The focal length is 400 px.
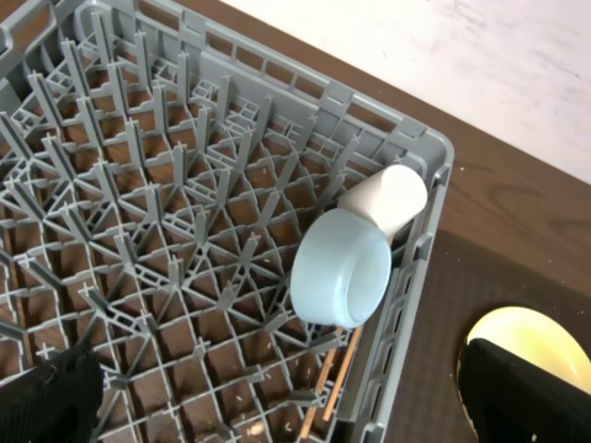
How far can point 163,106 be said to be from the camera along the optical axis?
1.550 feet

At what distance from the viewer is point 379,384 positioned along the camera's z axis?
0.361m

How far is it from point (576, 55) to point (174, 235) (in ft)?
1.735

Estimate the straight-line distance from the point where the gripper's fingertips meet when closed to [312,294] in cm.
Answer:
26.7

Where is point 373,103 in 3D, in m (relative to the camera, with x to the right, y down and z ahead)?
(0.090, -0.136, 0.467)

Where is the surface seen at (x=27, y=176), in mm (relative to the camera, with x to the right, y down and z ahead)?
(-293, -49, 420)

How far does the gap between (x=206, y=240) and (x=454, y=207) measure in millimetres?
346

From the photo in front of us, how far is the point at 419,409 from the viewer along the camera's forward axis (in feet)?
1.428

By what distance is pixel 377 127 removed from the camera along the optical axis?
0.514 metres

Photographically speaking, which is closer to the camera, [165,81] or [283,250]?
[283,250]

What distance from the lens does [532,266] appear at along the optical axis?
1.827ft

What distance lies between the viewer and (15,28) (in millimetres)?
399

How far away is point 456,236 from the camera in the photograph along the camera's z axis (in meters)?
0.536

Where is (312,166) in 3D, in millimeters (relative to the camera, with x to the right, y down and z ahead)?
(21, -71, 519)

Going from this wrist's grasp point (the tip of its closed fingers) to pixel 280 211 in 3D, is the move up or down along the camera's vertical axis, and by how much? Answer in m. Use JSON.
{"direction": "up", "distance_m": 0.047}

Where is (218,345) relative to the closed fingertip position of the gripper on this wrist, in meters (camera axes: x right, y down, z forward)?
(-0.073, 0.092, 0.309)

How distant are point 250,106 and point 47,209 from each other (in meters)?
0.274

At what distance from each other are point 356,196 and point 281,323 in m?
0.158

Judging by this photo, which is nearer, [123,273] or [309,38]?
[123,273]

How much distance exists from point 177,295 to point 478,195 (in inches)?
17.24

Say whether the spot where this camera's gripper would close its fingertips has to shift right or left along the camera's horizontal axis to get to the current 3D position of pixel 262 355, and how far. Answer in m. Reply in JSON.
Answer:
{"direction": "left", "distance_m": 0.029}

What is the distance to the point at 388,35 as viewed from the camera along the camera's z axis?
0.563m

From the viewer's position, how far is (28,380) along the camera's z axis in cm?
7.0

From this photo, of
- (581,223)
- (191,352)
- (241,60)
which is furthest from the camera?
(581,223)

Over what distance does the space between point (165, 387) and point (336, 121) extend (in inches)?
14.28

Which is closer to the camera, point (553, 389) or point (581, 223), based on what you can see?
point (553, 389)

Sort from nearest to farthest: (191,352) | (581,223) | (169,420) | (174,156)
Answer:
(169,420)
(191,352)
(174,156)
(581,223)
